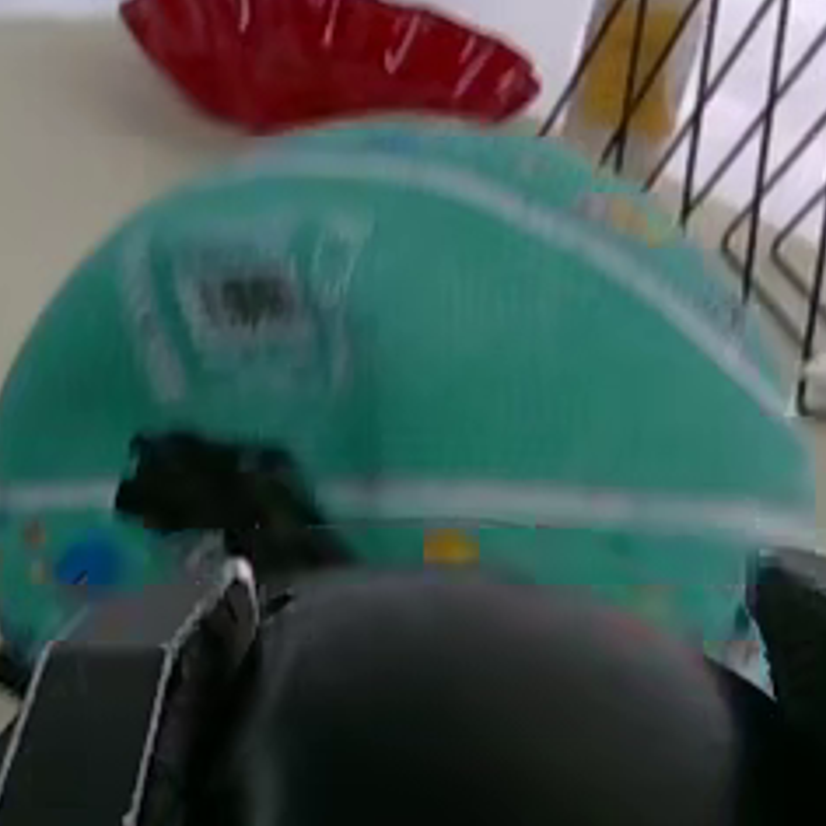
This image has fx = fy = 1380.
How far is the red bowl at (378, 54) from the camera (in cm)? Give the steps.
Actual span: about 23.1 cm
Opposite edges: (145, 54), (526, 54)
Span in pixels = 526 - 145 = 381 px
Distance from the camera = focal length * actual span / span in pixels = 1380 * 23.1 / 381 = 83.7 cm
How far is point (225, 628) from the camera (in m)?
0.085
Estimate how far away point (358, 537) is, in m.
0.219
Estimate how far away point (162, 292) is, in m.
0.248
